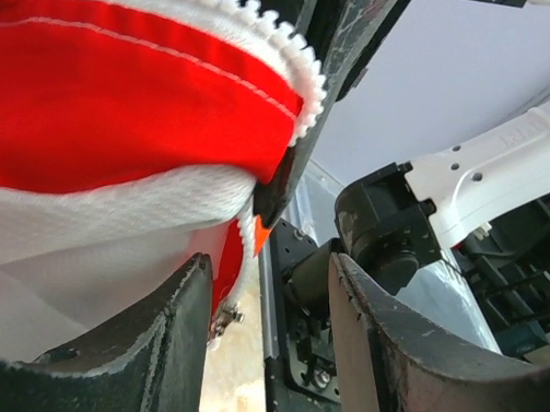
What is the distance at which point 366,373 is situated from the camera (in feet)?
0.285

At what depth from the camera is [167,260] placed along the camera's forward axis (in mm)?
131

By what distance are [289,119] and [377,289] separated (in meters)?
0.044

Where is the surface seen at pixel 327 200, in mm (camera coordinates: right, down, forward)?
(76, -8, 687)

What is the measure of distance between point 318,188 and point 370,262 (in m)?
0.324

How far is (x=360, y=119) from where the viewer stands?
2.294 feet

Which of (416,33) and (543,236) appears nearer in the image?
(416,33)

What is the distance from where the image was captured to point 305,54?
0.336ft

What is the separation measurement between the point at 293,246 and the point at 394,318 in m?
0.412

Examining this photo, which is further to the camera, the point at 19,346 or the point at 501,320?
the point at 501,320

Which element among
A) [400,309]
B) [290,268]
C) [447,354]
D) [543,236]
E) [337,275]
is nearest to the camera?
[447,354]

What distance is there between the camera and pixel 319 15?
11.6cm

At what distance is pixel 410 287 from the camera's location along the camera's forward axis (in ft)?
2.320

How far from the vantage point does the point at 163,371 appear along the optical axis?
0.080m

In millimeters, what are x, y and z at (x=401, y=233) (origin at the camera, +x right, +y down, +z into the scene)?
(96, 21, 361)

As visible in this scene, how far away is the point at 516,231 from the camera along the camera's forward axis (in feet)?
12.754

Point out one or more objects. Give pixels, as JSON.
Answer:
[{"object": "red hood cloth", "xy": [71, 104]}]

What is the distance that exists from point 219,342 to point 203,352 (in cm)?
22.5
